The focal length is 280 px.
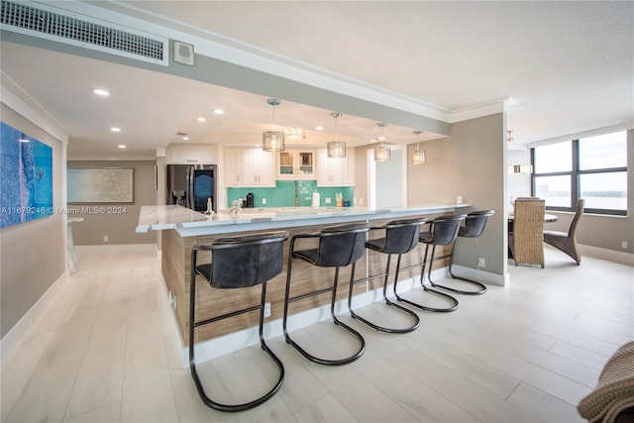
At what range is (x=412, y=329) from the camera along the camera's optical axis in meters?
2.35

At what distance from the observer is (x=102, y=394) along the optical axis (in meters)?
1.66

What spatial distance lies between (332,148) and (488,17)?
180cm

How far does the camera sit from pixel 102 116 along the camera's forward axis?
287cm

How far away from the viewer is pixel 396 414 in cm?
150

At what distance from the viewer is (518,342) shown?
86.5 inches

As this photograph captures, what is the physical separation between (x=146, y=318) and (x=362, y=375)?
2.13 metres

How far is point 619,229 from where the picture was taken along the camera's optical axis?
4.75m

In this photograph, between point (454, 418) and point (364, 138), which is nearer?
point (454, 418)

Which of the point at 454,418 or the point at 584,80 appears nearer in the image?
the point at 454,418

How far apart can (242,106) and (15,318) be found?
8.43 feet

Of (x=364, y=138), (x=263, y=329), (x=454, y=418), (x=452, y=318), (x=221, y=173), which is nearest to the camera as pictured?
(x=454, y=418)

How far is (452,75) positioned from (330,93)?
1.21m

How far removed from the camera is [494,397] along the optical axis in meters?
1.61

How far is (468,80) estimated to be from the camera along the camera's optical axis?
112 inches

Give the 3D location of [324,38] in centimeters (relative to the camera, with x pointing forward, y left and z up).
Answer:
(207, -6, 129)

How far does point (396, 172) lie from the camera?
5.48 m

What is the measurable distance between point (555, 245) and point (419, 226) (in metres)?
3.98

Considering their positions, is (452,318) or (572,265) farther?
(572,265)

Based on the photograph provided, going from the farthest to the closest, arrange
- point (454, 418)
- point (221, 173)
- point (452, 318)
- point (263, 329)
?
point (221, 173) > point (452, 318) > point (263, 329) > point (454, 418)

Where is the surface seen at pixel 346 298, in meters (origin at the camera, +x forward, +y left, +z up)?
(2.79, -0.29, -0.87)

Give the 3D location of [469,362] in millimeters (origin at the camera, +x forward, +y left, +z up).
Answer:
(1947, -1061, -1051)

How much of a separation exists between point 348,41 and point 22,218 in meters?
3.05
